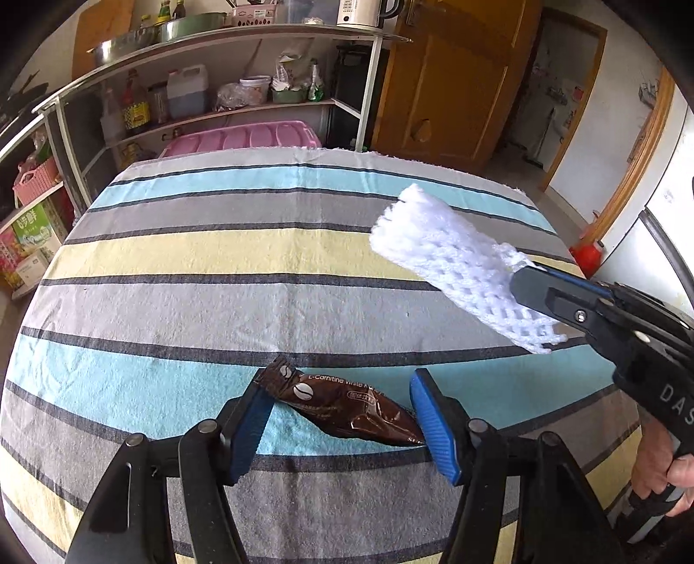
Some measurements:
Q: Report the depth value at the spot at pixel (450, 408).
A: 86 mm
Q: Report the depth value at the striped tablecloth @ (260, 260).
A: 166 mm
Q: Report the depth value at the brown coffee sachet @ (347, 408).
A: 107 mm
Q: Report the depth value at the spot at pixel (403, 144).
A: 1008 mm
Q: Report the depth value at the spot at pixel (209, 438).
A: 67 mm
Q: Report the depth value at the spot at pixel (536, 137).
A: 2148 mm
